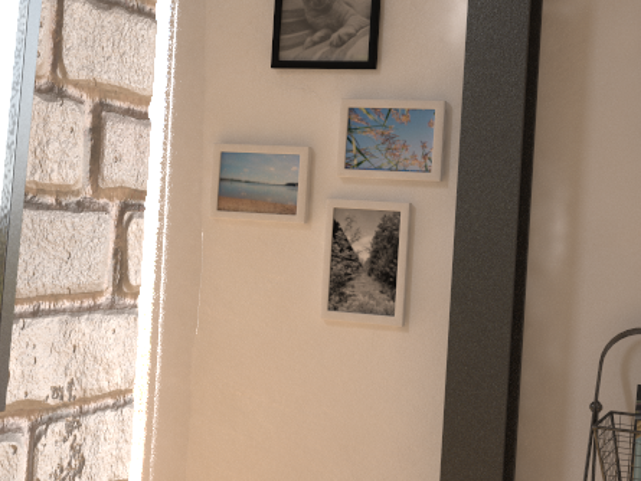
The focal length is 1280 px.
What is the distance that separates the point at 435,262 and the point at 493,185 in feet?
0.97

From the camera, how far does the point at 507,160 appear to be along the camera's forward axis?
2.70 m

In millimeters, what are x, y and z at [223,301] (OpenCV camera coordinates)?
(-237, 150, 3116)

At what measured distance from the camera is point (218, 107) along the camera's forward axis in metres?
3.12

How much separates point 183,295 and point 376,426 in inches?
22.2

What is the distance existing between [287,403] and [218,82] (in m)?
0.80

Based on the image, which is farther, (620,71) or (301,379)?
(301,379)

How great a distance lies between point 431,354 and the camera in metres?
2.94

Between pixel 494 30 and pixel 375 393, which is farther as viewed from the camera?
pixel 375 393

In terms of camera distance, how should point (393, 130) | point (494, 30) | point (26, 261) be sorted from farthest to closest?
point (393, 130) > point (494, 30) > point (26, 261)

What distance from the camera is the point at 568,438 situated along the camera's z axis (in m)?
2.83

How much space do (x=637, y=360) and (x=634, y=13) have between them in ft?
2.44

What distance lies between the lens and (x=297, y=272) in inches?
120

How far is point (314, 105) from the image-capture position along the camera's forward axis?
9.96 ft

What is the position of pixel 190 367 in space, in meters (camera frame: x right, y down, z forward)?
(-0.32, 0.31, 3.14)

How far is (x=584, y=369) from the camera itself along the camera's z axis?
282 cm

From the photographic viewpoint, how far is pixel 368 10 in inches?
117

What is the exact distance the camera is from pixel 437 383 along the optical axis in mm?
2931

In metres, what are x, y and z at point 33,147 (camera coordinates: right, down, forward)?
(-0.18, -0.06, 0.79)

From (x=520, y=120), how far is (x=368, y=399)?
0.75 m

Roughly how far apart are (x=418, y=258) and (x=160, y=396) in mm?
715

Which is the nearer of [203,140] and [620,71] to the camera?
[620,71]

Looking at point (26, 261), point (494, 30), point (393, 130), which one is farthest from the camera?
point (393, 130)
